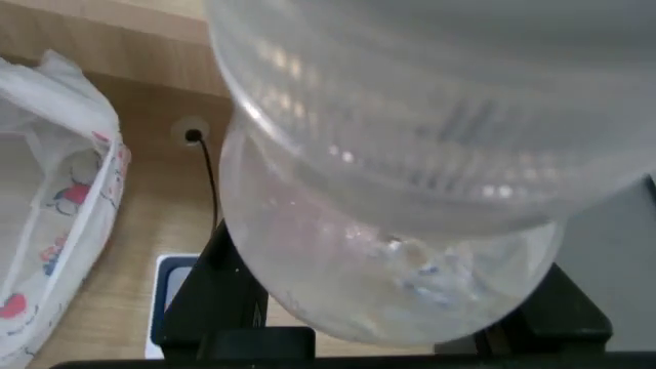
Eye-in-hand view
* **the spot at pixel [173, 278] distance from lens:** 39 centimetres
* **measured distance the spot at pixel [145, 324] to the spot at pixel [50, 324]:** 9 centimetres
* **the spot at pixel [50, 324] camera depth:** 34 centimetres
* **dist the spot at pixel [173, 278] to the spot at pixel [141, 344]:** 7 centimetres
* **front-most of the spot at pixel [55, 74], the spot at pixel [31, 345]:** the spot at pixel [31, 345]
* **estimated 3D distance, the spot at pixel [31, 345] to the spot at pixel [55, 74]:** 30 centimetres
